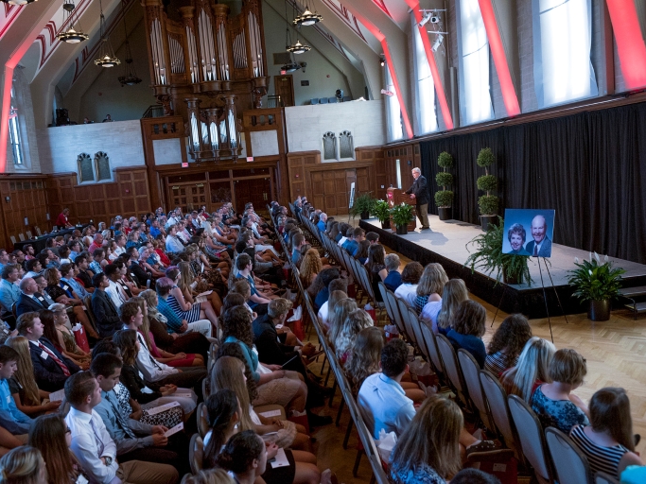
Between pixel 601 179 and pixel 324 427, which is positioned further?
pixel 601 179

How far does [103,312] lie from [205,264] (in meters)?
3.07

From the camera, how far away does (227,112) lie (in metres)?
19.8

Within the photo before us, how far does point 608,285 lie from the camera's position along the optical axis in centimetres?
633

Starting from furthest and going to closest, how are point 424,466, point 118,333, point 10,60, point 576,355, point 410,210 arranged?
point 10,60, point 410,210, point 118,333, point 576,355, point 424,466

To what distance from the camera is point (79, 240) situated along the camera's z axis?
35.3 feet

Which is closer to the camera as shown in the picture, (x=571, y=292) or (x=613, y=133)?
(x=571, y=292)

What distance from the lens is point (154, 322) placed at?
16.6 ft

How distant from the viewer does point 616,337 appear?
5.82 meters

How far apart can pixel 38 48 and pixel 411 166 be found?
12615 mm

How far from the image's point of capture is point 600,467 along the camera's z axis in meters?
2.52

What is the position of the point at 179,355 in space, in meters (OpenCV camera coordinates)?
(-1.30, 1.03, 4.91)

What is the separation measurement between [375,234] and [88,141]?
1511 centimetres

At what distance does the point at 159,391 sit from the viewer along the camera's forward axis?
13.3ft

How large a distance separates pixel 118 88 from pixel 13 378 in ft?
69.6

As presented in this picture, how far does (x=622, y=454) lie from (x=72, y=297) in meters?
6.33

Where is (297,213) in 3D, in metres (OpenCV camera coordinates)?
(-0.78, -0.88, 16.67)

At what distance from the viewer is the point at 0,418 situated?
3.35 m

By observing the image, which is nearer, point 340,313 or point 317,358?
point 340,313

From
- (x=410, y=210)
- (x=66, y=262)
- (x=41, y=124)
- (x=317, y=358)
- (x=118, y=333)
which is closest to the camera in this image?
(x=118, y=333)

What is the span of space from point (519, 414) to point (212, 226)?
1098 cm

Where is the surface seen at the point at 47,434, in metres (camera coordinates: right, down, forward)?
(-1.26, 0.88, 2.47)

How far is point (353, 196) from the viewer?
64.3ft
